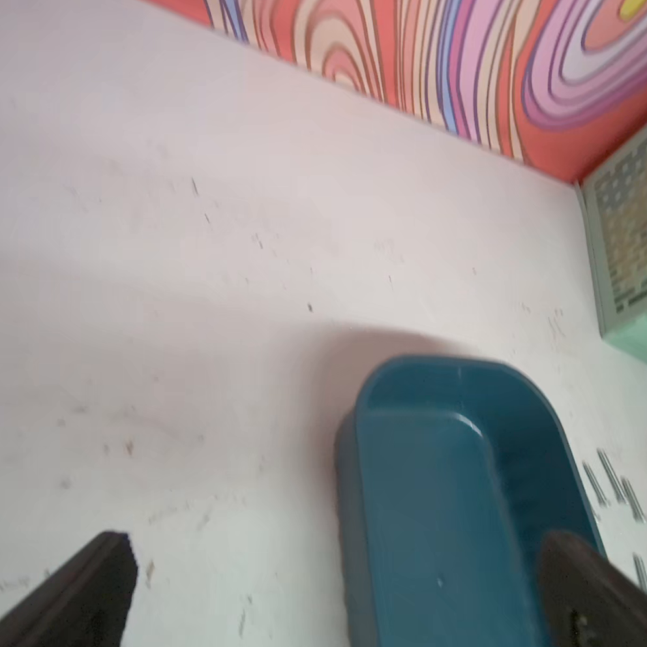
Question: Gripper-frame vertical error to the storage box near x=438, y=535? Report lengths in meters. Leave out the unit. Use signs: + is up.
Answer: -0.178

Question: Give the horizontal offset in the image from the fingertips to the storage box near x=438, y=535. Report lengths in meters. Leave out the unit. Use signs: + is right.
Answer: +0.073

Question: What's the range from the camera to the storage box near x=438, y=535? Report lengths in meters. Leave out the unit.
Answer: 0.301

